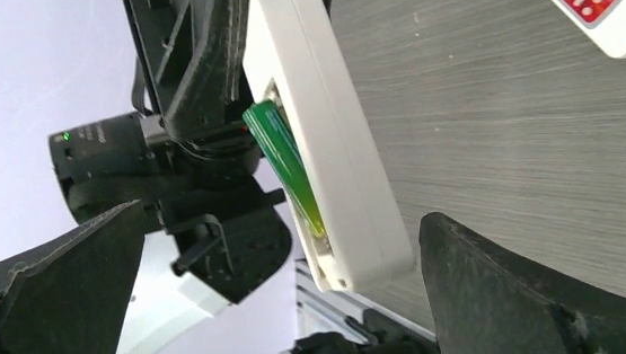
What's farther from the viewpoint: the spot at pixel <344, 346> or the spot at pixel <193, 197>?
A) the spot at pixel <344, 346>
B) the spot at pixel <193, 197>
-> A
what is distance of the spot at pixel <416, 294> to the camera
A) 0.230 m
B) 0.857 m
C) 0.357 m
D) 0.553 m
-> D
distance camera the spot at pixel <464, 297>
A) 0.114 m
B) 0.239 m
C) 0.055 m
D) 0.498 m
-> A
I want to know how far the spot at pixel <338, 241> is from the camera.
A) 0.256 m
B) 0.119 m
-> B
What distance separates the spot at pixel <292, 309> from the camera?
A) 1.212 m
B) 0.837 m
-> B
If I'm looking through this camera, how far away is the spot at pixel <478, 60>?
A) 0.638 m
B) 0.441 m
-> B
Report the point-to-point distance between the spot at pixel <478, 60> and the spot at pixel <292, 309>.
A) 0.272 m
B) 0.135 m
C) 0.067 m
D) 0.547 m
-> D
